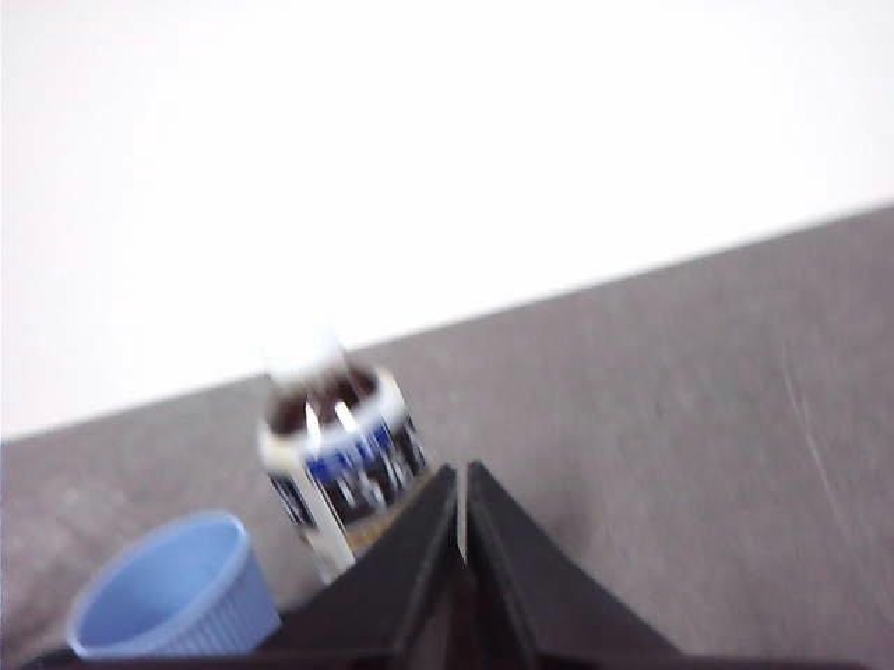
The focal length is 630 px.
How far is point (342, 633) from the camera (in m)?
0.070
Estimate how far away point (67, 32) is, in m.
0.644
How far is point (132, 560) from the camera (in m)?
0.314
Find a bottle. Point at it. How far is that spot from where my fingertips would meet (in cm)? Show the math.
Where the fingertips would meet: pixel (463, 484), depth ~ 12.3 cm
Bottle: pixel (342, 459), depth ~ 23.6 cm
Ahead = object depth - fingertip depth = 23.6 - 12.3 = 11.3 cm
Right of the fingertips ~ -4.4 cm
Down from the fingertips ~ 1.8 cm
Total distance = sqrt(ahead**2 + right**2 + down**2) = sqrt(11.3**2 + (-4.4)**2 + 1.8**2) = 12.3 cm
